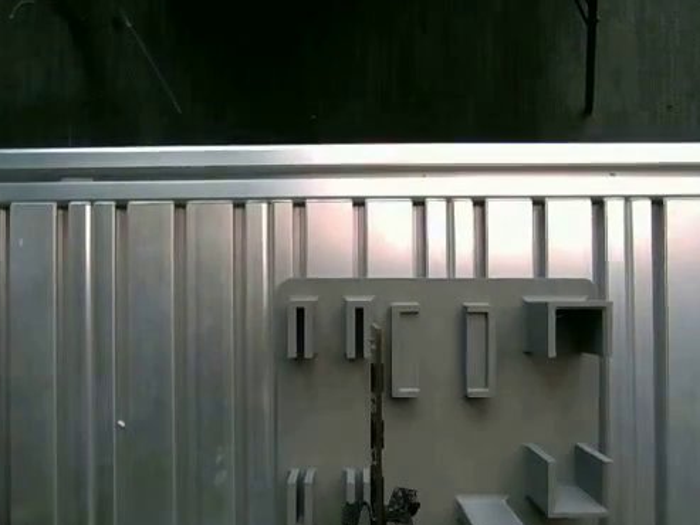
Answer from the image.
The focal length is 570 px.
- So how far away from us is the grey holder plate near (x=439, y=439) in this picture? In mm, please. Roughly is fine. Number only.
= 357
- how far apart the spot at pixel (x=633, y=77) and the spot at pixel (x=159, y=461)
In mm, please. Roughly is fine. Number only.
= 1235
